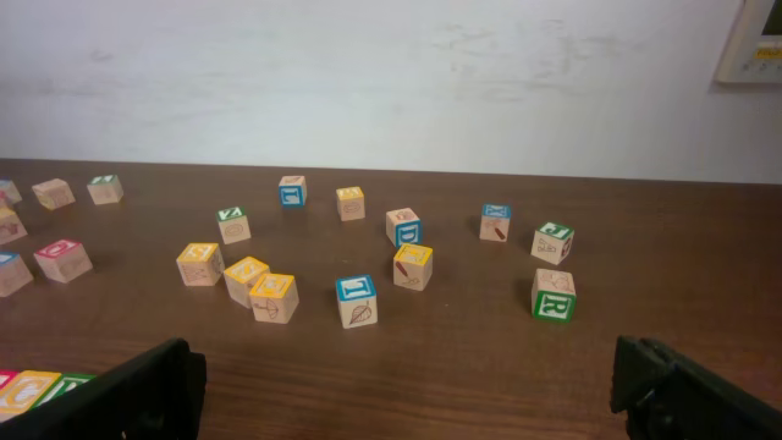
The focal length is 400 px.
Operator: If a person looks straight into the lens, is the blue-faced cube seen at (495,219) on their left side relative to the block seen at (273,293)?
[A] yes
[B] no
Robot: A
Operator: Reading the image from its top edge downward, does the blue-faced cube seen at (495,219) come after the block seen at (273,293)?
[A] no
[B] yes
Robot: A
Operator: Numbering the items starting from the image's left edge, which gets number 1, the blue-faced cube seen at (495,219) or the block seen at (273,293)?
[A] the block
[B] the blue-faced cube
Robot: A
